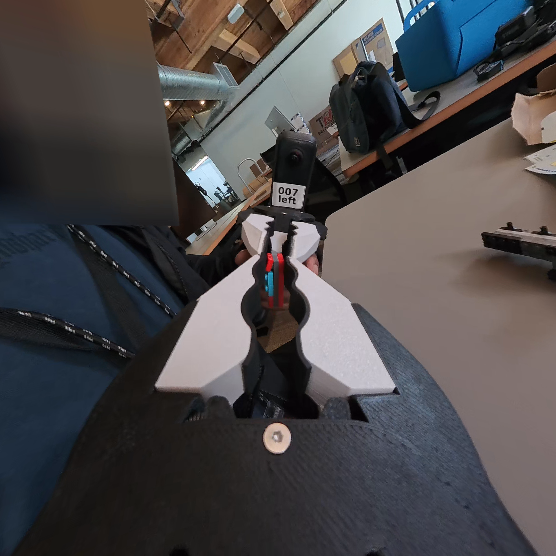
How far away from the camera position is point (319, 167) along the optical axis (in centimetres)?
127.6

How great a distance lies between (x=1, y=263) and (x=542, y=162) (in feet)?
1.71

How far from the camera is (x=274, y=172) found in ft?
0.89

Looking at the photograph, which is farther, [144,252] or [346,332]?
[144,252]

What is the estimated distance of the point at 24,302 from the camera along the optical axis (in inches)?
6.13

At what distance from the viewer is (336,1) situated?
465.3cm

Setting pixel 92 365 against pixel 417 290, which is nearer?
pixel 92 365

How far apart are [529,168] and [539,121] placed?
12.0 cm

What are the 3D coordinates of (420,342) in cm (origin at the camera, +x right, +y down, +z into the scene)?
(12.3, 5.5, 20.0)

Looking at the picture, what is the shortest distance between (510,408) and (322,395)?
0.488 ft

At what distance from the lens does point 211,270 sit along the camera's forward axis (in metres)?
0.37

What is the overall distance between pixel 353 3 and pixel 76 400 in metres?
7.22

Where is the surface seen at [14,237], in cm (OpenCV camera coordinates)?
(-19.6, -3.0, 17.4)

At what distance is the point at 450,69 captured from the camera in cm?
95.4

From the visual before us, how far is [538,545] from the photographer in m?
0.10

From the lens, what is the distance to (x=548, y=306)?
0.545ft

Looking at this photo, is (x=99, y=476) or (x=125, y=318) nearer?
(x=99, y=476)

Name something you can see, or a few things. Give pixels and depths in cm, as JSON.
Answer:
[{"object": "dark brick strip", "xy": [523, 243], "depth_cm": 18.9}]
